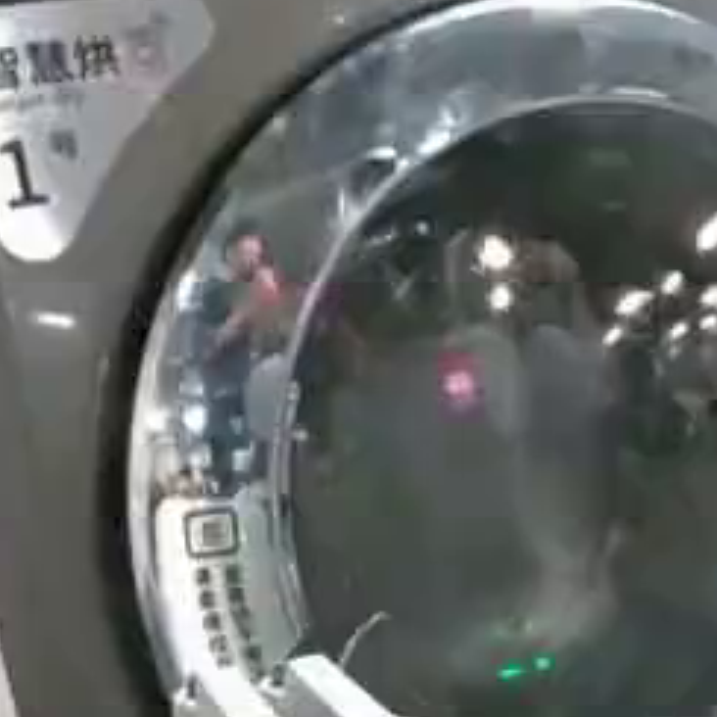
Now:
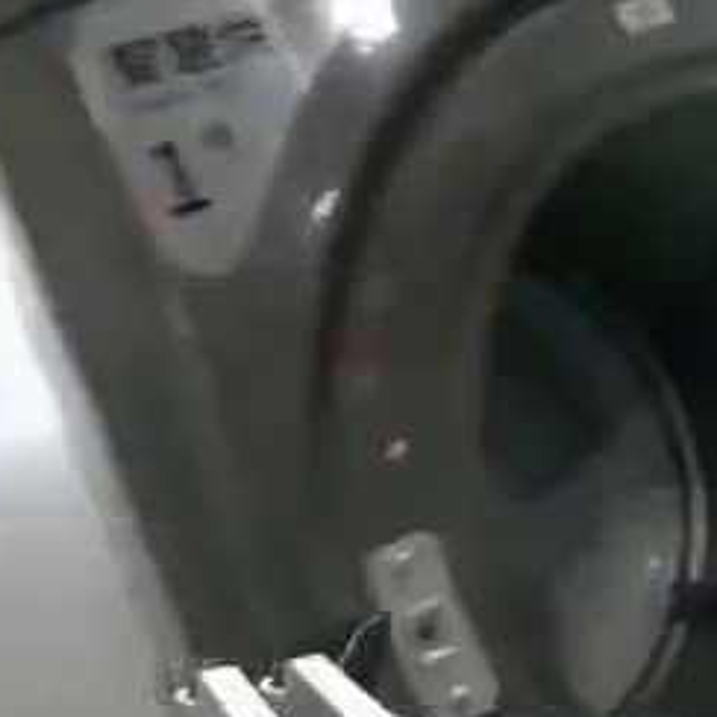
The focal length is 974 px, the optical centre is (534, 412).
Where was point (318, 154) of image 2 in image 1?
[150, 167]
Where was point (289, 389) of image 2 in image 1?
[91, 369]
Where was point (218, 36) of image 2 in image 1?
[74, 53]
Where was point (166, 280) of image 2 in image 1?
[1, 264]
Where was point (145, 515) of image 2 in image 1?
out of view
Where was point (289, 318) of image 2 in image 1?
[101, 308]
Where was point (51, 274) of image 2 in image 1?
out of view
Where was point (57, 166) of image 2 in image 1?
out of view
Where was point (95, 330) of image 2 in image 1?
out of view
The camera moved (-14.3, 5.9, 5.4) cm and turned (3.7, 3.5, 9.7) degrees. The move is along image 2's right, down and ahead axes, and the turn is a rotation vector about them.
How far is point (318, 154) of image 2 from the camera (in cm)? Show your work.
Match in image 1: (150, 167)
Lens distortion: small
Without the rotation = (150, 167) rotated by (-3.7, -3.5, -9.7) degrees = (53, 301)
Parallax in x = 53 - 318 = -265 px
Pixels from centre = 53 - 534 = -481 px
Depth = (focal length · move right - pixels from centre · move ahead) / parallax = (974 · (-14.3) - (-481) · 5.4) / (-265) = (-13928.2 - (-2597.4)) / (-265) = -11330.8 / (-265) = 42.8 cm
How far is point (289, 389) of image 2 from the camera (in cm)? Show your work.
Match in image 1: (91, 369)
Lens distortion: small
Without the rotation = (91, 369) rotated by (-3.7, -3.5, -9.7) degrees = (21, 514)
Parallax in x = 21 - 289 = -268 px
Pixels from centre = 21 - 534 = -513 px
Depth = (focal length · move right - pixels from centre · move ahead) / parallax = (974 · (-14.3) - (-513) · 5.4) / (-268) = (-13928.2 - (-2770.2)) / (-268) = -11158 / (-268) = 41.6 cm
